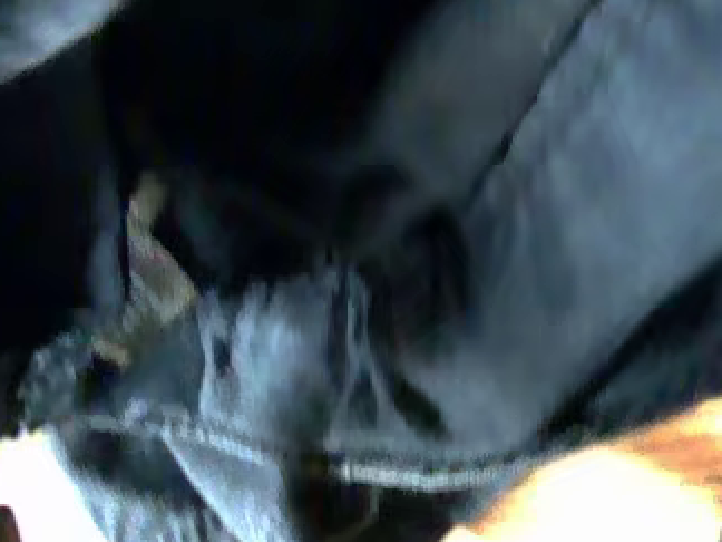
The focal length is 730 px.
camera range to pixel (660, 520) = 10.0 cm
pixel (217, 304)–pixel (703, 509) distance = 7.7 cm
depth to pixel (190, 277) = 11.7 cm
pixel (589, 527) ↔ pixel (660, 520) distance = 1.2 cm
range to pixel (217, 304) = 11.6 cm
